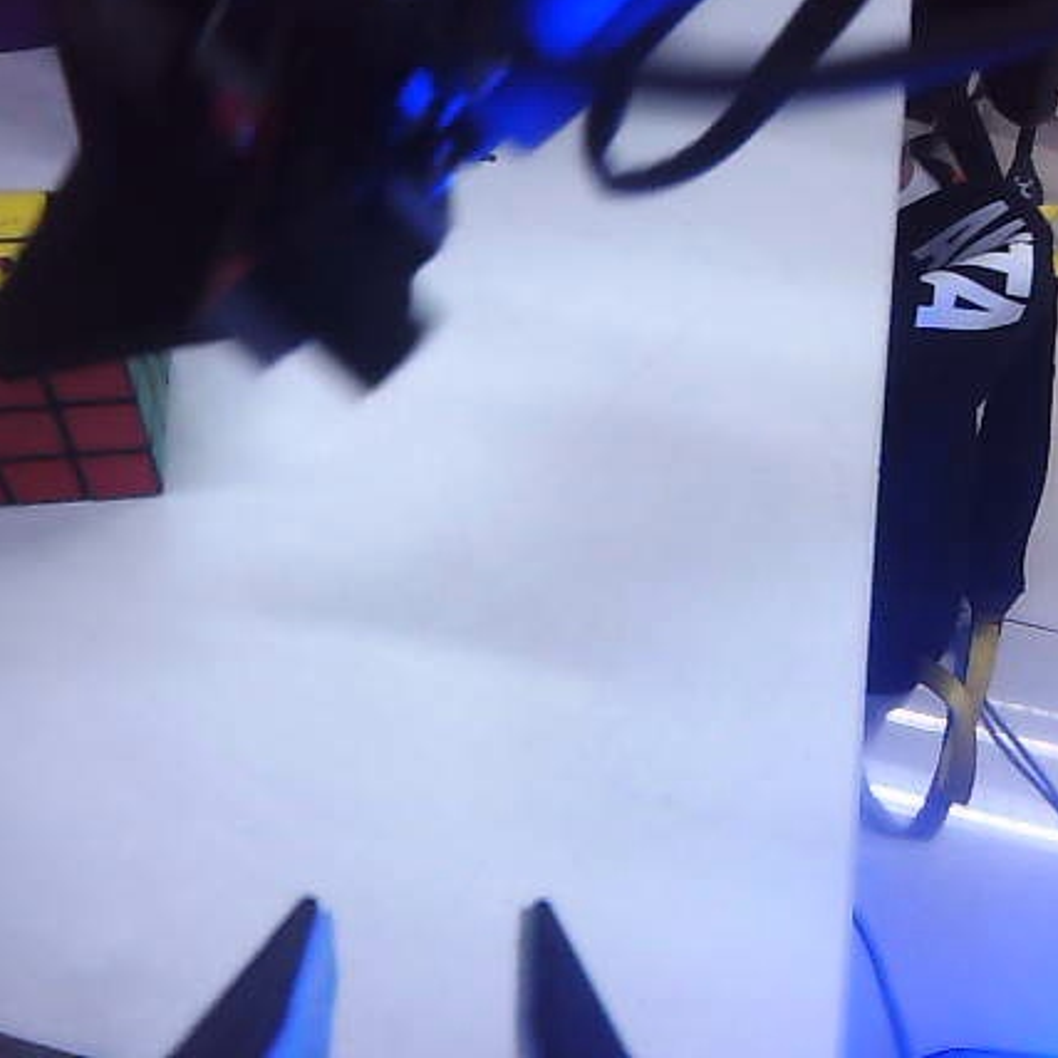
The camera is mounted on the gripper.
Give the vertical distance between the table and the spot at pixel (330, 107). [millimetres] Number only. 161
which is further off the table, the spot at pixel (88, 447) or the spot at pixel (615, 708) spot at pixel (88, 447)
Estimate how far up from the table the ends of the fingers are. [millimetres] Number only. 154
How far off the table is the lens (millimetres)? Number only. 253
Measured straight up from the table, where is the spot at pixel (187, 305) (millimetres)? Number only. 118
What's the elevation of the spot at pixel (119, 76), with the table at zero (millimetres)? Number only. 161
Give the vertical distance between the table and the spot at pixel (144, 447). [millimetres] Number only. 20
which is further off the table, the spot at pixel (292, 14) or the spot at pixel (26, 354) spot at pixel (292, 14)
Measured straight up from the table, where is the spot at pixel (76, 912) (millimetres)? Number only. 0
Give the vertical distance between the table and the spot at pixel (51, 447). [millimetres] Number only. 23
